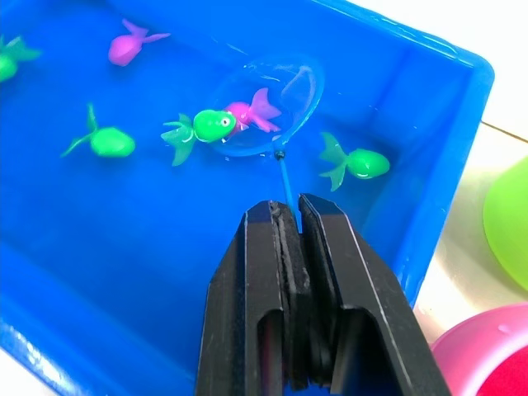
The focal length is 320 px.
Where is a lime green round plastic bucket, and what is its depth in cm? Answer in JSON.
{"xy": [506, 200], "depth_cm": 18.3}
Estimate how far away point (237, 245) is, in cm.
6.8
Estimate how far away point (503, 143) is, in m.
0.237
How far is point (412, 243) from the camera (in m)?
0.113
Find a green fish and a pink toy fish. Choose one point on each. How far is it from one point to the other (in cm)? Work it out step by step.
Green fish: at (211, 125), depth ≈ 18.2 cm
Pink toy fish: at (257, 113), depth ≈ 19.8 cm
Difference across the image ≈ 2.8 cm
Depth difference = 19.8 - 18.2 = 1.6 cm
Total distance = √(difference across the image² + depth difference²) = √(2.8² + 1.6²) = 3.2 cm
